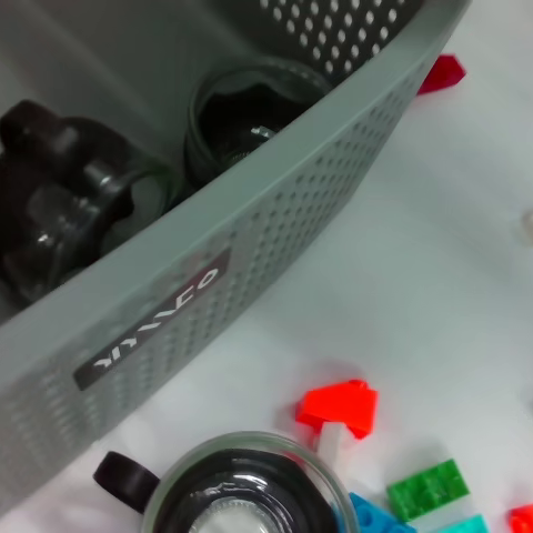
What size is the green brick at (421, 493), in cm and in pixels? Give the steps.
Real span ~ 3.3 cm
Opposite edges: (391, 507), (461, 476)
Apparent span = sqrt((461 - 391)**2 + (507 - 476)**2) = 77 px
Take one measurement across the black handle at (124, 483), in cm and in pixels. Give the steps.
Real span ~ 1.4 cm
Opposite edges: (116, 496), (138, 463)
Apparent span = sqrt((138 - 116)**2 + (496 - 463)**2) = 40 px
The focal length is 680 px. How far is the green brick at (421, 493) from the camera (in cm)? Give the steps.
Distance = focal length * real span / apparent span = 680 * 3.3 / 77 = 29.1 cm
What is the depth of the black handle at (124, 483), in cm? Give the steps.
Distance = focal length * real span / apparent span = 680 * 1.4 / 40 = 23.8 cm
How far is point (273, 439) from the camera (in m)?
0.26
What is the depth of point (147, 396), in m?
0.26
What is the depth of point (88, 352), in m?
0.17
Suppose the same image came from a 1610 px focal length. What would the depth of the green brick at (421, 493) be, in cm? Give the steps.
Distance = focal length * real span / apparent span = 1610 * 3.3 / 77 = 69.0 cm
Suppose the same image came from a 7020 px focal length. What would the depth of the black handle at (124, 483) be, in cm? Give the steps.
Distance = focal length * real span / apparent span = 7020 * 1.4 / 40 = 245.7 cm
